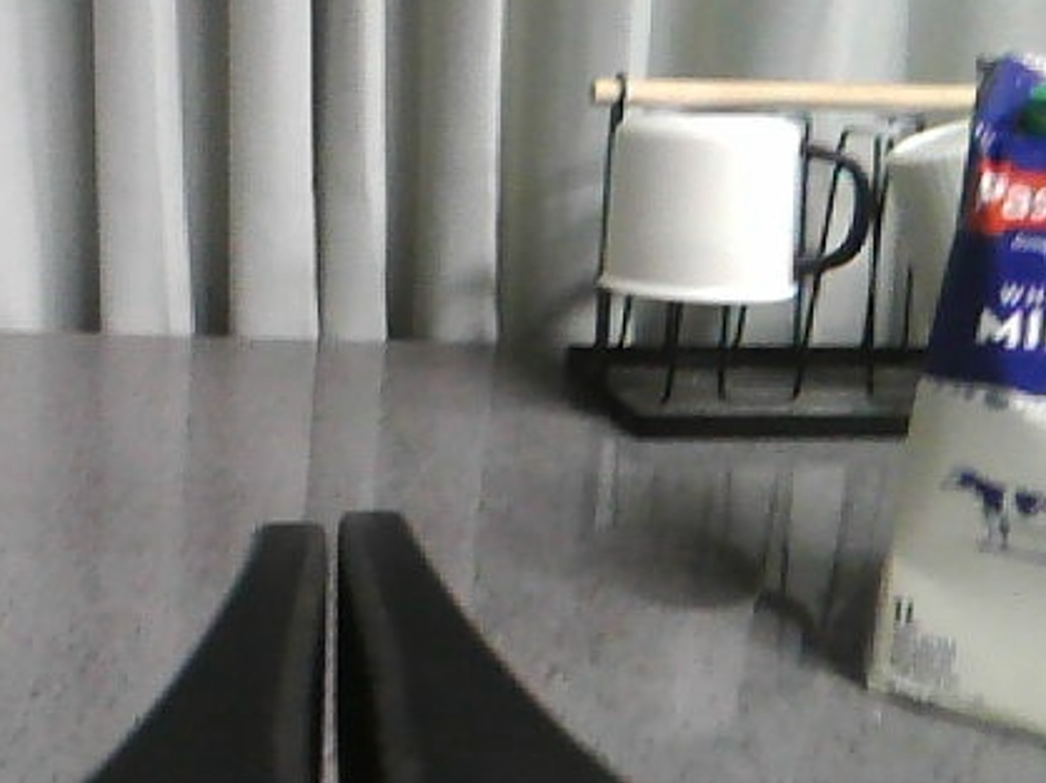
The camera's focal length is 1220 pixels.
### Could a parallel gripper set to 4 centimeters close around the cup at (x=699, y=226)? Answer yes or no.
no

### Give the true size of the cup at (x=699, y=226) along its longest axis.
~13.1 centimeters

